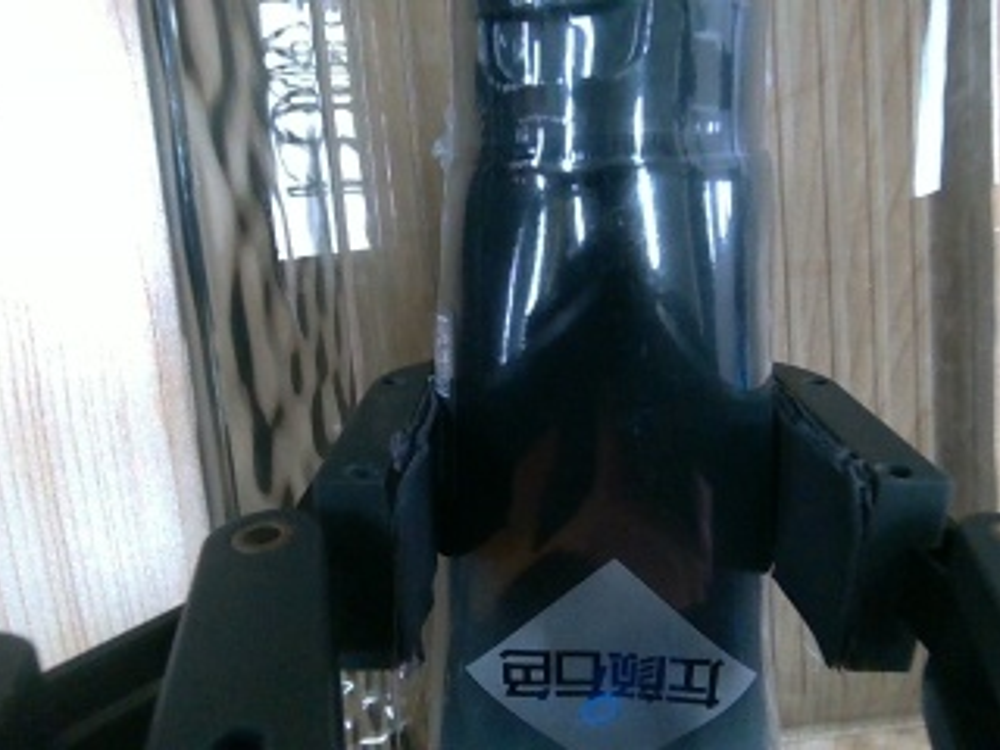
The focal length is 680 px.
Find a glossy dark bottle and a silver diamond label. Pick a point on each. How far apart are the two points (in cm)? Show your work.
Glossy dark bottle: at (601, 357), depth ≈ 8.1 cm
Silver diamond label: at (607, 673), depth ≈ 8.4 cm
Gap across the image ≈ 3.9 cm
Depth gap = 8.4 − 8.1 = 0.3 cm
Total distance = √(gap across the image² + depth gap²) = √(3.9² + 0.3²) = 3.9 cm
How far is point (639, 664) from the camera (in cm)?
8.4
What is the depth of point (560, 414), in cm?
8.2
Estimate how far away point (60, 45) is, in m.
0.140
